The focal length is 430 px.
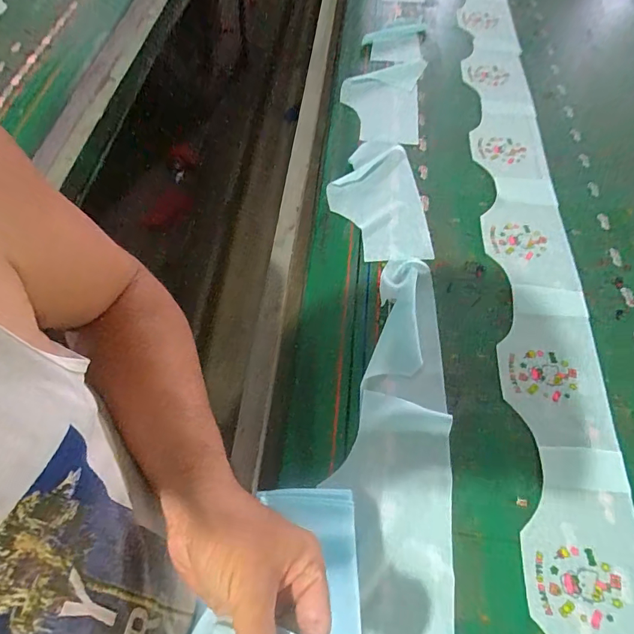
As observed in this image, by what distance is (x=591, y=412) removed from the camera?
1.823 ft

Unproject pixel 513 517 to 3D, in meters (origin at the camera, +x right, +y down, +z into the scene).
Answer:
(0.223, 0.228, 0.488)

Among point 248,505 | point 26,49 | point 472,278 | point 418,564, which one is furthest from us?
point 26,49

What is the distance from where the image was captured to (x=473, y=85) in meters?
0.984

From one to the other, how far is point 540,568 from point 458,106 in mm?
887

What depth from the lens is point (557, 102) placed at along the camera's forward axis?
1.004 meters

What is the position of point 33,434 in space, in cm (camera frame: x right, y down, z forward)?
(-15.2, 6.3, 22.9)

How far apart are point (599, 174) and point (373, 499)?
0.742 m

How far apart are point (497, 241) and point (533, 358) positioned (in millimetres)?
209

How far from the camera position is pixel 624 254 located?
2.312ft

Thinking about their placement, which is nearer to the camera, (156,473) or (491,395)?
(156,473)

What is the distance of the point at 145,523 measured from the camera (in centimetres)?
32.1

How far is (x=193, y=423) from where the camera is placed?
0.335 m

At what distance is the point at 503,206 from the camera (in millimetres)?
743

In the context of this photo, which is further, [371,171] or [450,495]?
[371,171]

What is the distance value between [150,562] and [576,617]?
0.434m

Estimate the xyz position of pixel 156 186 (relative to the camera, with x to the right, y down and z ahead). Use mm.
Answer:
(-568, -462, 1515)

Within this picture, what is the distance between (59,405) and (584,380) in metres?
0.608

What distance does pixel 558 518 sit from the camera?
491 mm

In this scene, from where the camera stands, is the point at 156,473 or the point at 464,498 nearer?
the point at 156,473

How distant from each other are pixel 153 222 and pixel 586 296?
4.642 feet

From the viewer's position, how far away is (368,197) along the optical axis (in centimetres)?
73.2

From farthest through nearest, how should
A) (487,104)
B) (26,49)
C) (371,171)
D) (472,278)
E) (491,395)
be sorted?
(26,49), (487,104), (371,171), (472,278), (491,395)
